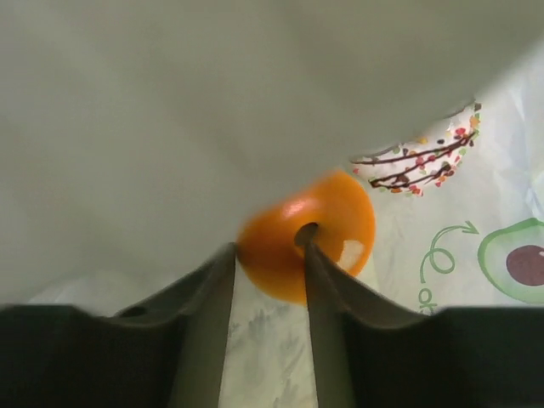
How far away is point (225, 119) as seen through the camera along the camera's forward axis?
16.1 cm

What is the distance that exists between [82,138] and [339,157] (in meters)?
0.125

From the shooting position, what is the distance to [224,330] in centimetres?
11.7

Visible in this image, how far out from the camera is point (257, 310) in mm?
184

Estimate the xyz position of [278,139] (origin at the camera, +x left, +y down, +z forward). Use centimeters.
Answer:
(-0.3, -3.5, 17.0)

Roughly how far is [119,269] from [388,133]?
6.23 inches

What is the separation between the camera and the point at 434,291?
0.216 metres

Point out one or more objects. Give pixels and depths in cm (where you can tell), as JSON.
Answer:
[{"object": "white sprinkled donut", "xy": [425, 162]}, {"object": "orange-glazed donut", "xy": [340, 213], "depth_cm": 15.2}]

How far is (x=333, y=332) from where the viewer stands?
77mm

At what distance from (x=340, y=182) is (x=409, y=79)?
0.269 feet

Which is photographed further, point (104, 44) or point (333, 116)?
point (333, 116)

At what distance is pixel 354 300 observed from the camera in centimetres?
8.4

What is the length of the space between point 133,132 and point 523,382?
15.7cm

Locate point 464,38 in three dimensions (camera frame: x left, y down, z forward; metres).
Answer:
(-0.110, -0.097, 0.189)

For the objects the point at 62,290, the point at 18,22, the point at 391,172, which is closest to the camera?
the point at 18,22

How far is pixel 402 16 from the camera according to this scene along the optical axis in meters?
0.177

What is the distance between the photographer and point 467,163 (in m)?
0.205

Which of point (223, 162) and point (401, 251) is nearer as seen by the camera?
point (223, 162)
